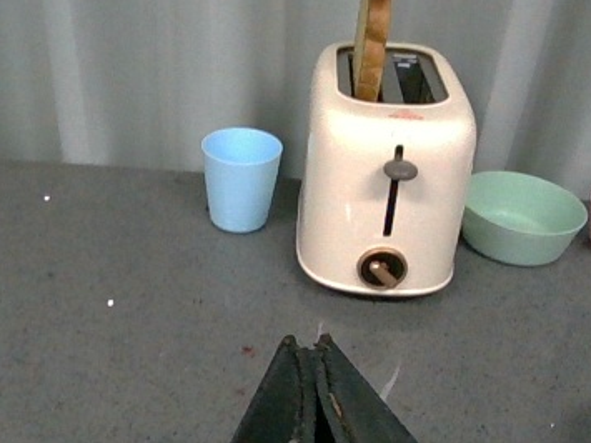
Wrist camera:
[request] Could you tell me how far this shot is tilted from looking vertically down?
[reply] approximately 59 deg
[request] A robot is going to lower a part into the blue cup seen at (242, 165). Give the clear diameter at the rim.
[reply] approximately 7.2 cm
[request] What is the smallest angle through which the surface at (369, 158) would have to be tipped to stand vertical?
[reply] approximately 8 deg
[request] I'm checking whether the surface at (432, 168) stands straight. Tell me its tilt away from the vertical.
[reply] approximately 7 deg
